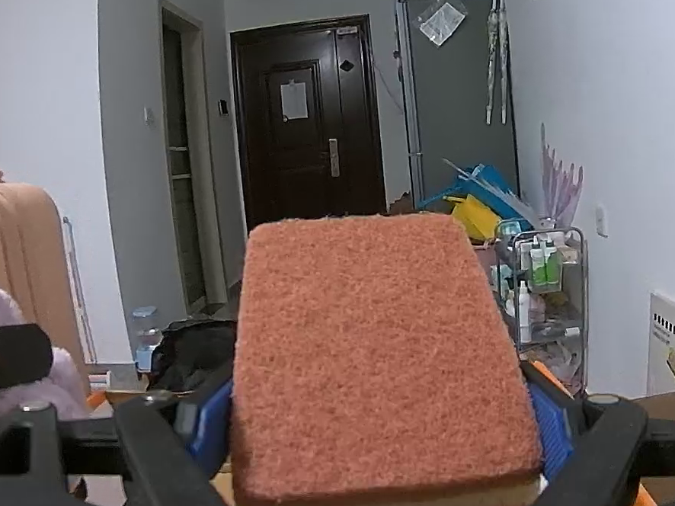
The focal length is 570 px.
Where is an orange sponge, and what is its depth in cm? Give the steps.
Pixel: (377, 350)
Endpoints: (233, 377), (519, 368)
Span in pixels = sqrt((519 - 233)**2 + (377 - 368)**2) = 286 px
Physical span ~ 6.4 cm
Distance from the camera = focal length * physical span / span in pixels = 570 * 6.4 / 286 = 12.8 cm
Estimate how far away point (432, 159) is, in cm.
288.1
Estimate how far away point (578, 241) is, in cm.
185.7
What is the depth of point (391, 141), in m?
4.639
